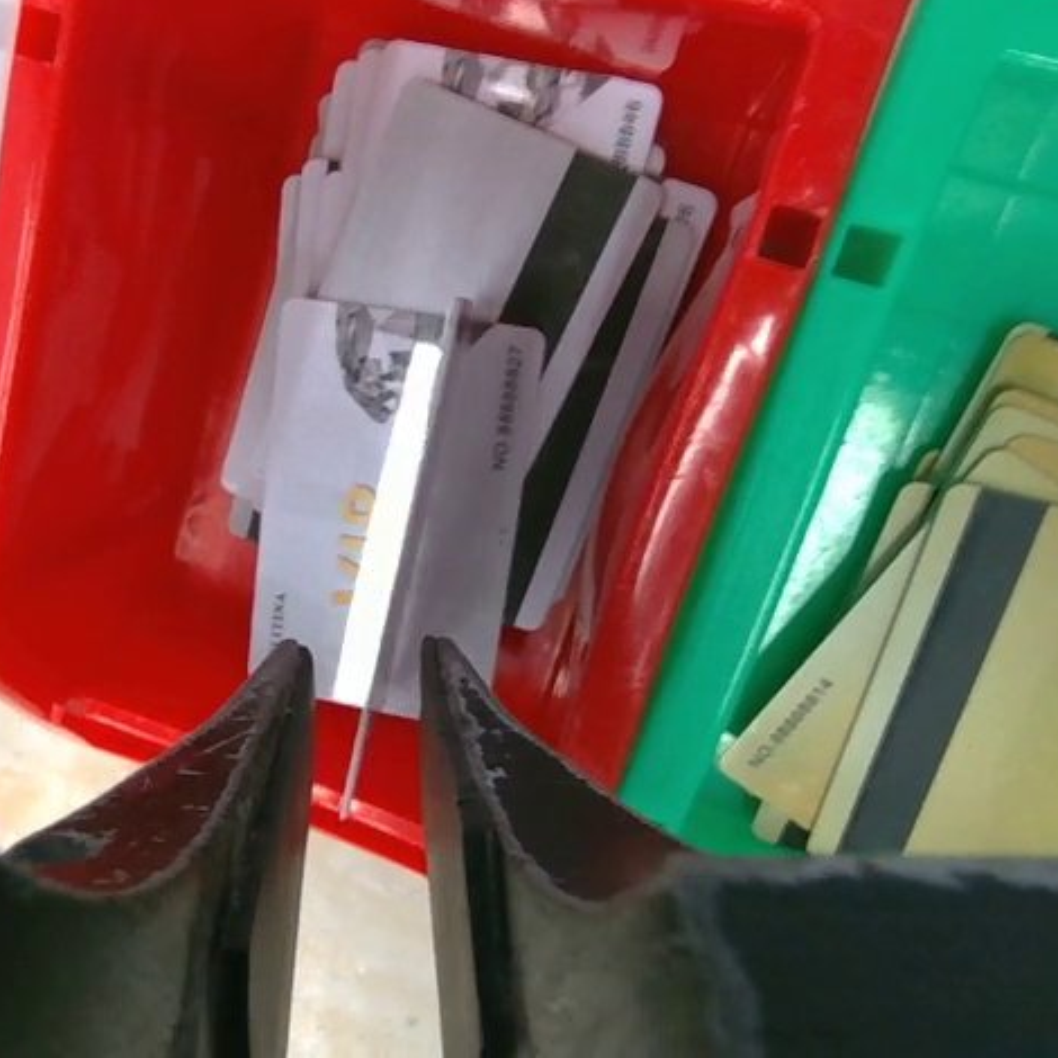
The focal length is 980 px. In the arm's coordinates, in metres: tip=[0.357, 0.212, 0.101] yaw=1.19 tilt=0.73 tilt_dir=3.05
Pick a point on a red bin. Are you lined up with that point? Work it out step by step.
Red bin: at (176, 68)
Going straight down, the gripper lands at: (441, 574)
Error right in the picture ≈ -0.042 m
Error up in the picture ≈ 0.095 m
Picture right, in the arm's axes = (cos(yaw), sin(yaw)) = (cos(1.19), sin(1.19)) = (0.372, 0.928)
Picture up, in the arm's axes = (-sin(yaw), cos(yaw)) = (-0.928, 0.372)
Move = error right × picture right + error up × picture up = -0.042 × (0.372, 0.928) + 0.095 × (-0.928, 0.372) = (-0.104, -0.004) m
Goal = tip + move = (0.357, 0.212) + (-0.104, -0.004) = (0.253, 0.208) m
Distance to move = √((-0.104)² + (-0.004)²) = 0.104 m
Lined up (within 0.02 m)? 0.104 ≥ 0.02, so no
